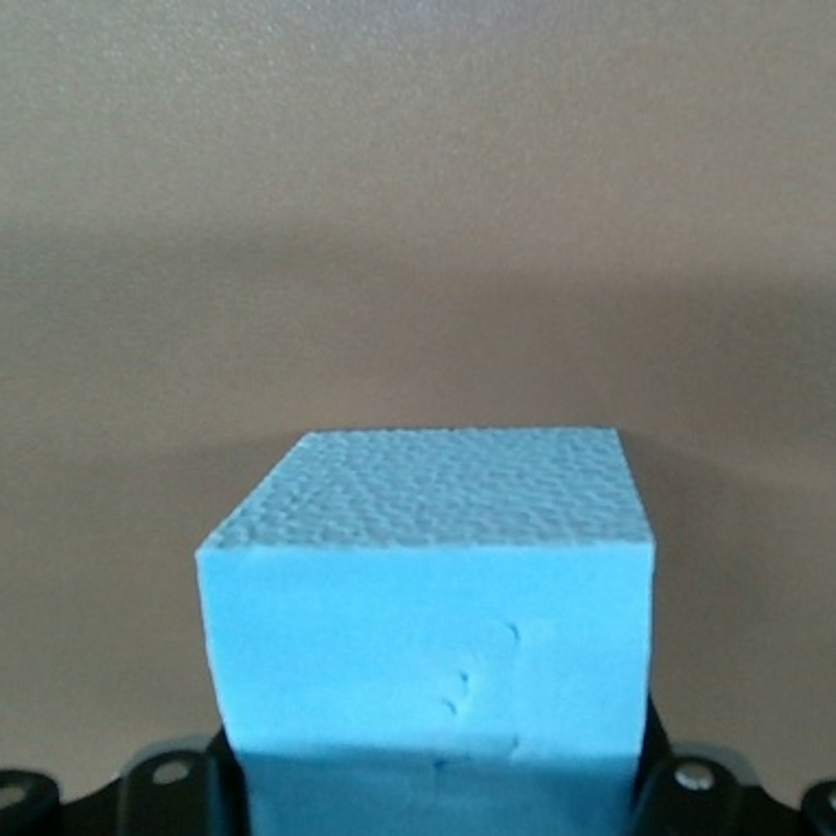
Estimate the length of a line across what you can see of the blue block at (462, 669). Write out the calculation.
True size ≈ 5.8 cm
Opposite edges: (213, 669), (646, 669)
Size in pixels = 646 − 213 = 433 px
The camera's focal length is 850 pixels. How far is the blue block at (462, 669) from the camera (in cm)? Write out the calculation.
Depth = focal length × true size ÷ size in pixels = 850 × 5.8 ÷ 433 = 11.4 cm
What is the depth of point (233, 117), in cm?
15.2
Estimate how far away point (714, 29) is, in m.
0.143
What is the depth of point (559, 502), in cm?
12.6
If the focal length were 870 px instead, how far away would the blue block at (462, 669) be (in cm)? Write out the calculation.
Depth = focal length × true size ÷ size in pixels = 870 × 5.8 ÷ 433 = 11.7 cm
